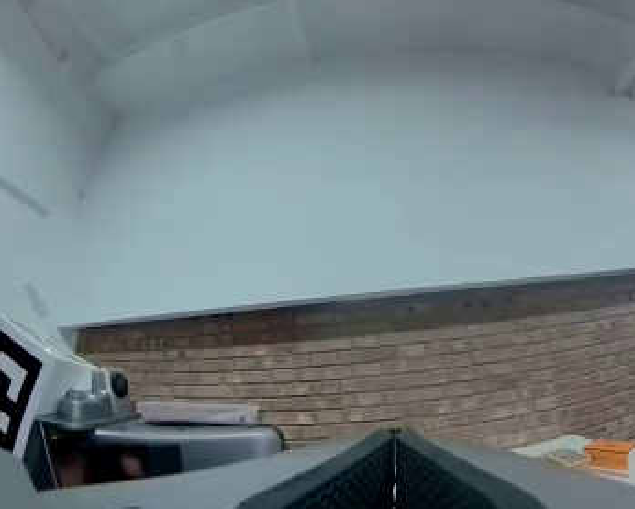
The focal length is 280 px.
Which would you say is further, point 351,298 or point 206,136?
point 206,136

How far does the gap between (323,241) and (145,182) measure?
1.263 meters

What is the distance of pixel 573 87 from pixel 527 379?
1.876 metres

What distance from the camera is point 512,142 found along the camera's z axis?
1135 mm

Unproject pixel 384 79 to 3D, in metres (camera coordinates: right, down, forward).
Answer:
(0.339, -1.039, 1.517)

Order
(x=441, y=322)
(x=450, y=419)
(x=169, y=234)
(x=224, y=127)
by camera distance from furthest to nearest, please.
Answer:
(x=224, y=127)
(x=169, y=234)
(x=441, y=322)
(x=450, y=419)

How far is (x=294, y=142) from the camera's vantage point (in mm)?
1449

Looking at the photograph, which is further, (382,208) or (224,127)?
(224,127)

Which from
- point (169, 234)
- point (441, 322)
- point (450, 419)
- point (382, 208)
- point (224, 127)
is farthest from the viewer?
point (224, 127)

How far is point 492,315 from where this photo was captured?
3.163 feet

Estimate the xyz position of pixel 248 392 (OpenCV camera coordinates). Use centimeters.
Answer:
(-31.8, 57.3, 112.8)

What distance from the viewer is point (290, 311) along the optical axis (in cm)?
122.1

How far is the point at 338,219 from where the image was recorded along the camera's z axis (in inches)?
46.62

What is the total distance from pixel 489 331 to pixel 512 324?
0.372 ft

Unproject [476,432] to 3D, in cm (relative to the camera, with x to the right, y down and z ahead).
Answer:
(57.5, 67.5, 79.7)

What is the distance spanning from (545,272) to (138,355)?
1.976m

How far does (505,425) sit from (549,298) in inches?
23.05

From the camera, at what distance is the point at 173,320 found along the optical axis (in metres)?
1.386

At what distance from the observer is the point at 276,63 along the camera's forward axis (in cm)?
184.6

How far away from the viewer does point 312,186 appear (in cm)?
129.4

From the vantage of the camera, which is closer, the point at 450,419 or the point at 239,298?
the point at 450,419

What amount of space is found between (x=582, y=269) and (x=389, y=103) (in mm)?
1260

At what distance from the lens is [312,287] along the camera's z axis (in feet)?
3.572
